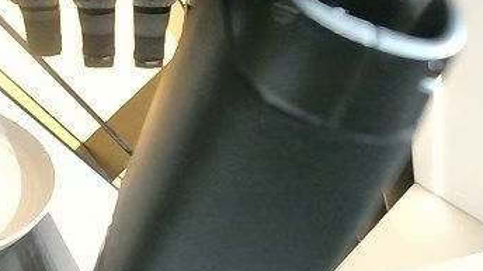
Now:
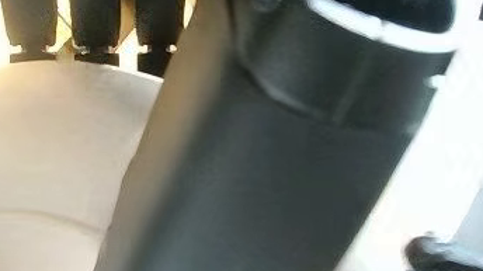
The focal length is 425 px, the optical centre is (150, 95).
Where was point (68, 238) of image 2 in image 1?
hidden
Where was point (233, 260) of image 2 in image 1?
on the gripper
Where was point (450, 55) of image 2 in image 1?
on the gripper
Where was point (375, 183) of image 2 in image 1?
on the gripper
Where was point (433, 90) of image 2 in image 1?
on the gripper
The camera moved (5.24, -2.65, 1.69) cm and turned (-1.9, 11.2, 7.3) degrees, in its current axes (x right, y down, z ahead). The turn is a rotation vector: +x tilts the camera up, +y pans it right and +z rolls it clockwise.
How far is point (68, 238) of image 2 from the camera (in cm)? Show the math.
Match in image 1: hidden, so can't triangulate
Depth by eye ≈ 11.0 cm
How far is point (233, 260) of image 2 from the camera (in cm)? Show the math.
Match in image 1: it moves with the camera, so can't triangulate
Depth by eye ≈ 6.6 cm
